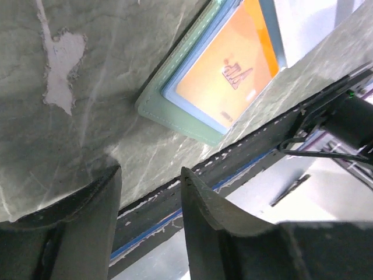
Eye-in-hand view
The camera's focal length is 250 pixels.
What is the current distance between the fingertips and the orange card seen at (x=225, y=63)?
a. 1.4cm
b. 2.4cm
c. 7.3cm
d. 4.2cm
c
